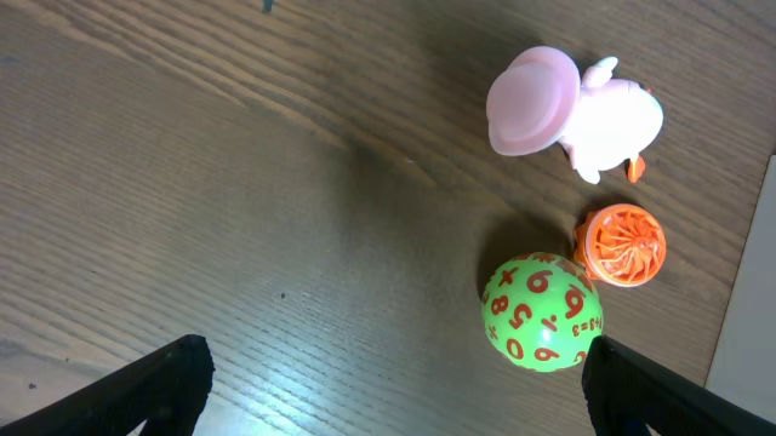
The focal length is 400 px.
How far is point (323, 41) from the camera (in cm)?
26.6
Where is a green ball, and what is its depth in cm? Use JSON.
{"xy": [542, 313], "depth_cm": 19.8}
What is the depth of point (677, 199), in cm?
27.5
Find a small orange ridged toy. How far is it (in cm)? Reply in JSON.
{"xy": [621, 236], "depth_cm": 24.4}
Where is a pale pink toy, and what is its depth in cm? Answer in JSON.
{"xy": [599, 115], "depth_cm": 23.6}
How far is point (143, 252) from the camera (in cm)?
24.6
